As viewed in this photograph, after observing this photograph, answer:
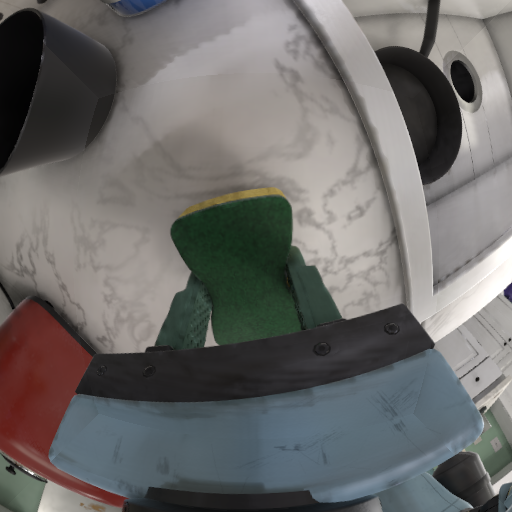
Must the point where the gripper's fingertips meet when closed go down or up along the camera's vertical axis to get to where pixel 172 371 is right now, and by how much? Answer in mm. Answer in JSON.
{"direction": "down", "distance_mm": 25}

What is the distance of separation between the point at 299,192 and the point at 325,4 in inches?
6.13

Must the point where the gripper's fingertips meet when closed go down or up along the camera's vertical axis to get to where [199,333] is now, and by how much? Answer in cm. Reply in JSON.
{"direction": "down", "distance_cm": 3.0}

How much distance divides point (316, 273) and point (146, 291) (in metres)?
0.165

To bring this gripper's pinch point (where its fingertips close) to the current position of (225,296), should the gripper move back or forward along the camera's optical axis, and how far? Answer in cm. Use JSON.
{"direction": "back", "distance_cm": 1.9}

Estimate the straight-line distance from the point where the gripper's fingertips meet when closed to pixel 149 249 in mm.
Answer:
92

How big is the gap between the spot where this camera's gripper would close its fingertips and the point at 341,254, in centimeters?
9.1

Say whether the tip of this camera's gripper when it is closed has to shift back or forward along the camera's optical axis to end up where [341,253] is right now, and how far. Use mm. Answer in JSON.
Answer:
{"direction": "forward", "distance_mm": 41}

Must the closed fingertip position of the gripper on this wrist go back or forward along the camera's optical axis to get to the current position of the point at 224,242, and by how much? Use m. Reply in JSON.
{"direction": "back", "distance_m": 0.034}

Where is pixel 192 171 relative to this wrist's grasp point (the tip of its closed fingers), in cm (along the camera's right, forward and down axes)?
(-4.1, 0.7, -7.0)

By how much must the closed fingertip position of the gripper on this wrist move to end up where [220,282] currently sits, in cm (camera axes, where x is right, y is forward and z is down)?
(-1.4, -2.4, 0.6)

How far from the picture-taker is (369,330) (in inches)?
2.23

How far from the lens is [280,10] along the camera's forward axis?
10.3 cm

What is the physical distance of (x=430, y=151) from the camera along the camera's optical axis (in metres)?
0.293

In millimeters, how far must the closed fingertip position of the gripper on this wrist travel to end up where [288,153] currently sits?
87

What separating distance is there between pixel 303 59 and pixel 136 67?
0.409 ft

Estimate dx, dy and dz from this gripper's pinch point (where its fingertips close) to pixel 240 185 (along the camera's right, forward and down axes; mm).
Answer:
(-6, 13, -60)

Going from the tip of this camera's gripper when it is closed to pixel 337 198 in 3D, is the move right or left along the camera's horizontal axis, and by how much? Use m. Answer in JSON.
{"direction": "right", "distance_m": 0.070}

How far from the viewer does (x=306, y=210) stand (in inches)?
6.91

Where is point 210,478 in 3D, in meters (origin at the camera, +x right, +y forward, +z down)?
(-0.009, 0.030, 0.043)
